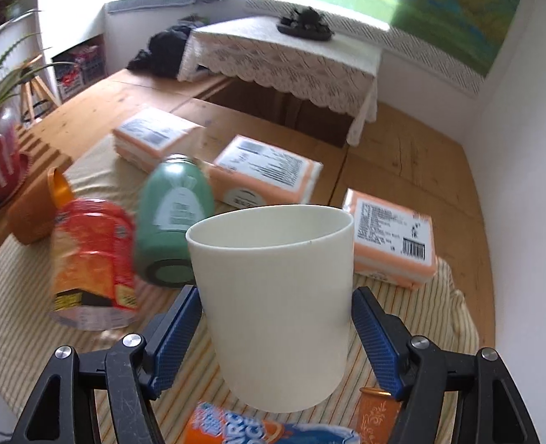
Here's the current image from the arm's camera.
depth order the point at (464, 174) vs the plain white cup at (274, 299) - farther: The point at (464, 174).
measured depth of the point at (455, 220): 83.8cm.
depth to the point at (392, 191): 85.6cm.
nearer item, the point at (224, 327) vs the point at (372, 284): The point at (224, 327).
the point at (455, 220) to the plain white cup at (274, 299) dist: 104.5cm.
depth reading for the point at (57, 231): 16.2cm.
